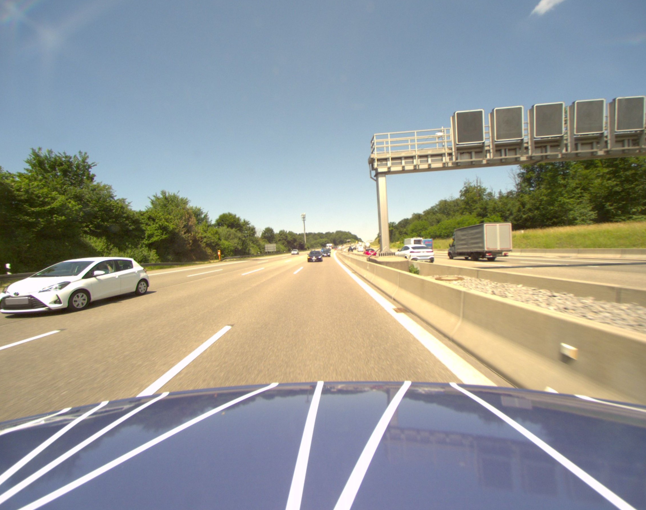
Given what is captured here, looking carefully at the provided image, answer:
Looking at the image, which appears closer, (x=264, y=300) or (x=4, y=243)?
(x=264, y=300)

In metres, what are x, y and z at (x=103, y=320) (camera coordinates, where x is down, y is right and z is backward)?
(1.69, -5.68, -6.63)

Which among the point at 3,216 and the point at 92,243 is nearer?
the point at 3,216

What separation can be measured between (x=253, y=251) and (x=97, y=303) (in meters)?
67.9

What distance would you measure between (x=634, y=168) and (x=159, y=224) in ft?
266

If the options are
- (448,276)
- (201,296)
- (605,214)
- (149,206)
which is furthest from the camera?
(605,214)

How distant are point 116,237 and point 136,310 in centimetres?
3007

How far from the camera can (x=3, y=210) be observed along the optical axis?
63.4 feet

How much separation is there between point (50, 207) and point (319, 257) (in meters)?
25.3

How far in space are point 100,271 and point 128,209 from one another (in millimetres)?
32618

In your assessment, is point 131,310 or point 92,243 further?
point 92,243

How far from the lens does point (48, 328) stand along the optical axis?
6.07 m

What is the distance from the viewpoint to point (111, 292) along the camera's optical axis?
831cm

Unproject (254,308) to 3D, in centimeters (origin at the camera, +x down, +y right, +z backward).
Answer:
(155, -202, -753)

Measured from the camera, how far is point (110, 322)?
641 cm

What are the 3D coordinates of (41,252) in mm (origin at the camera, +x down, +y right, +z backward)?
(-209, -22896, -20798)

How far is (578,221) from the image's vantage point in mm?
49363

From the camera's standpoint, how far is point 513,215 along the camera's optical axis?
60.6 metres

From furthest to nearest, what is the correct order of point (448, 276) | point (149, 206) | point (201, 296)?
point (149, 206), point (201, 296), point (448, 276)

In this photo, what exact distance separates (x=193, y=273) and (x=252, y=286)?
1074cm

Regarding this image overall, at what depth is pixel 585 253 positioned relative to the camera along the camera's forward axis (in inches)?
937

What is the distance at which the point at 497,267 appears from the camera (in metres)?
17.5

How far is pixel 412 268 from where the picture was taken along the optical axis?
1267 centimetres
